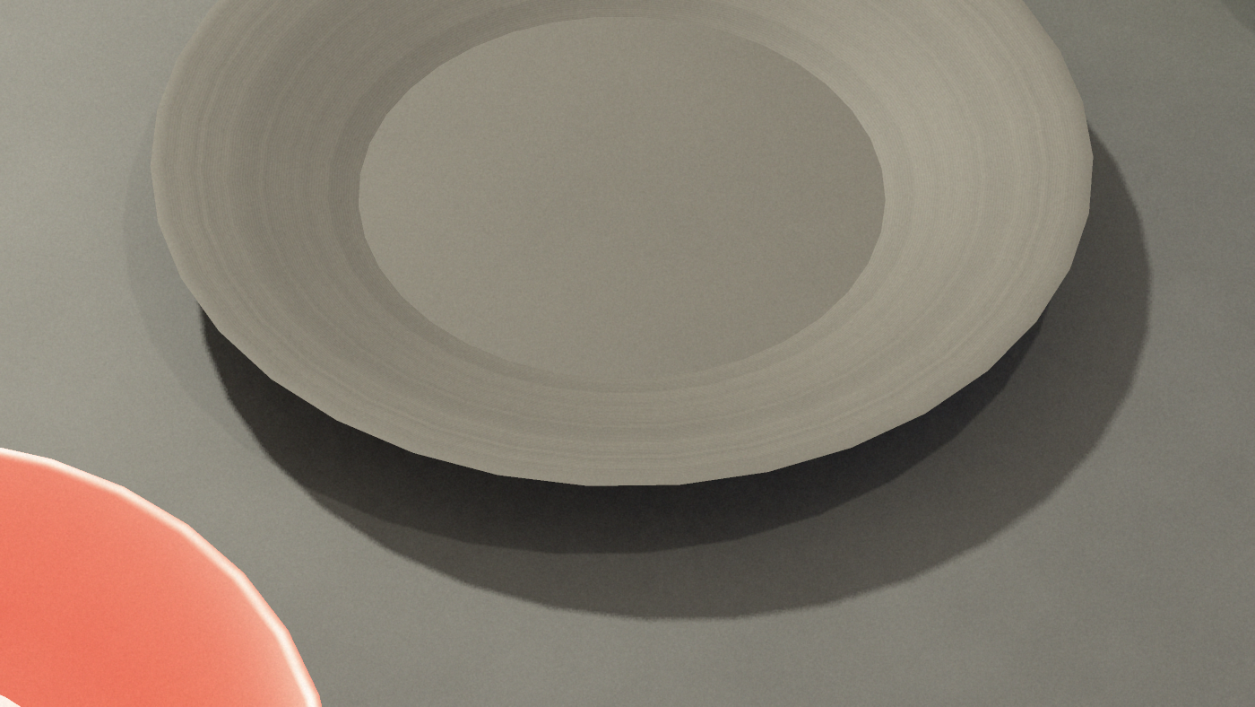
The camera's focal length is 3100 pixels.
Query: Does the spot at pixel (776,24) or the spot at pixel (30,558) sit farther from the camera?
Result: The spot at pixel (776,24)
Query: What's the as-the-crow-flies distance from the plate seen at (622,218) to the spot at pixel (776,24)?
Result: About 0.073 metres
Query: Please report the distance between the lens and the spot at pixel (838,371).
Result: About 0.642 metres
